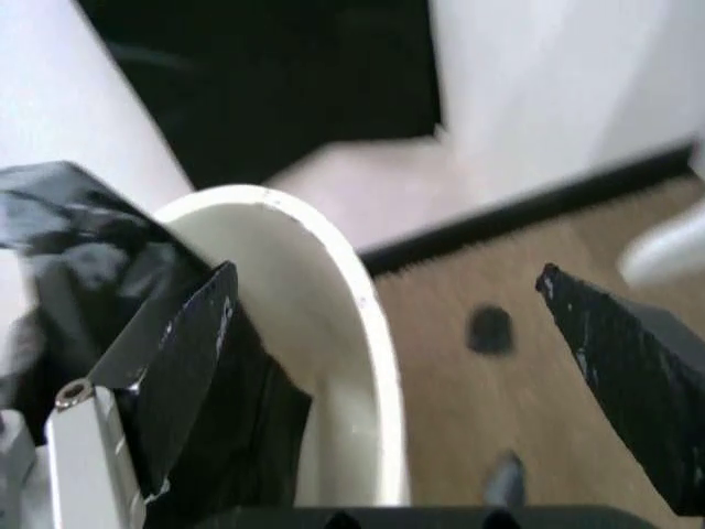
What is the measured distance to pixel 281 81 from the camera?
388 millimetres

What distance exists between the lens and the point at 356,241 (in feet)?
1.869

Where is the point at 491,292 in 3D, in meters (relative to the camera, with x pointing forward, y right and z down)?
(0.541, 0.214, 0.029)

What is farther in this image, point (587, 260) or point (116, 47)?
point (587, 260)

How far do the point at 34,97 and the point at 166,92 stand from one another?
180 millimetres

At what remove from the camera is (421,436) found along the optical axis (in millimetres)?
471

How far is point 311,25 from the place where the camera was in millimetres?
353

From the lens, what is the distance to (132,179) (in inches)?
18.97

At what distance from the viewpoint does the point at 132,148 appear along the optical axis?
45.7 cm

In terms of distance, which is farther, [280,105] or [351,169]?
[351,169]

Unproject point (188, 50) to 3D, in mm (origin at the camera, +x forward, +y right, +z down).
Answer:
(355, -160, -161)

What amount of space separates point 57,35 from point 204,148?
168 mm

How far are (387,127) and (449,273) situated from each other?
0.240 metres

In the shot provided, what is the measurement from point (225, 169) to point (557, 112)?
42.4 cm

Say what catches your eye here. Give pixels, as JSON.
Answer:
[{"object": "bin wall", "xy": [342, 298]}]

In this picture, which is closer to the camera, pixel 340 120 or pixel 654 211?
pixel 340 120

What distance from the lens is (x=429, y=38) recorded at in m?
0.350

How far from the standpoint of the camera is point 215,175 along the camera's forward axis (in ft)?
1.407
